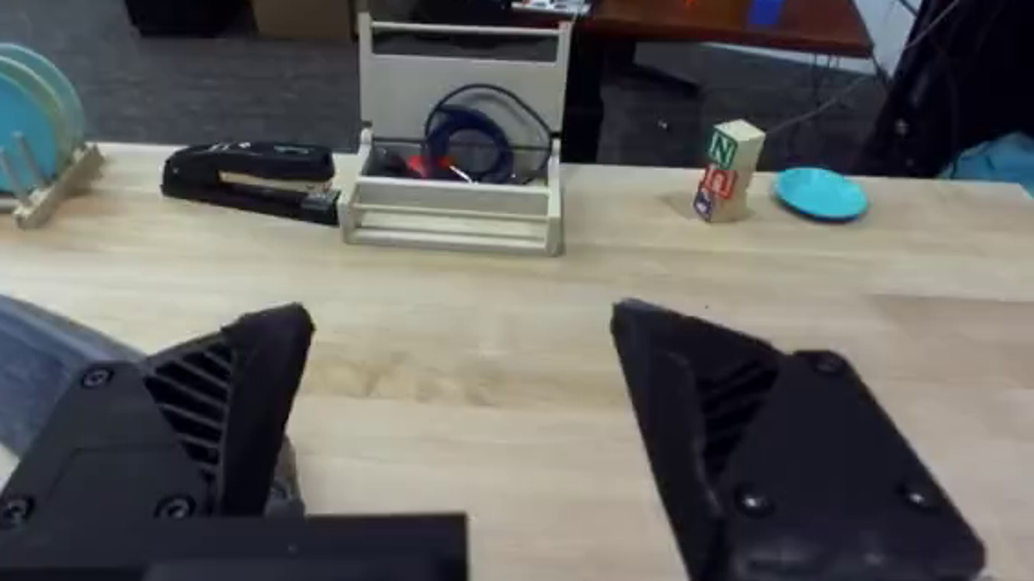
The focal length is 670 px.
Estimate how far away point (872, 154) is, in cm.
214.8
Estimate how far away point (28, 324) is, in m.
0.37
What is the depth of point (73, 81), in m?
2.89
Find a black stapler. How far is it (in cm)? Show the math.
Position in the image: (269, 178)
Endpoints: (169, 157), (329, 187)
Apparent size = √((329 − 169)² + (187 − 157)²) = 163 px
Actual size ≈ 15.5 cm
Depth = focal length × actual size / apparent size = 670 × 15.5 / 163 = 63.7 cm
